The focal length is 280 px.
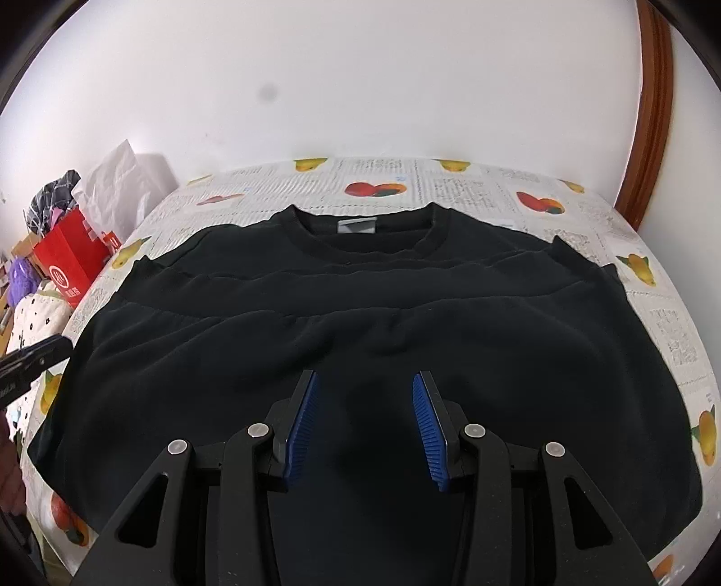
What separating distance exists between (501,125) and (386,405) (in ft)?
1.545

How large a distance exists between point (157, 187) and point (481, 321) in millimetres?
666

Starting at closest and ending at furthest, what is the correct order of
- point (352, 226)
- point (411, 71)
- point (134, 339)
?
point (134, 339), point (352, 226), point (411, 71)

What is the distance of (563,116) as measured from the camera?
1.007 feet

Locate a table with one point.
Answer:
(666, 323)

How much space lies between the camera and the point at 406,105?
35.9 centimetres

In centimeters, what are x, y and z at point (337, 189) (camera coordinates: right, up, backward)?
(-3.9, 15.8, -35.2)

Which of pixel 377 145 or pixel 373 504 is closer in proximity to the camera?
pixel 373 504

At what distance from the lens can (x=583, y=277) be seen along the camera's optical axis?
182 mm

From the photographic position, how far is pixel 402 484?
10.8 cm

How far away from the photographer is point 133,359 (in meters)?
0.150

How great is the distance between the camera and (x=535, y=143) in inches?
14.24

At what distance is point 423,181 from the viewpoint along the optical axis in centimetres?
35.3

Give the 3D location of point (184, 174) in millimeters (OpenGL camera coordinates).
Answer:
(-399, 286, -461)

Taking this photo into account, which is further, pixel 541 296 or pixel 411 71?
pixel 411 71

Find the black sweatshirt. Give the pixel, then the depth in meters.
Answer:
[369,316], 0.165 meters

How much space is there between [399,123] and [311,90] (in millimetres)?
159

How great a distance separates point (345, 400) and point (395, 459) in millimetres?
40

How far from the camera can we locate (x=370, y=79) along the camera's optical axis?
1.083ft
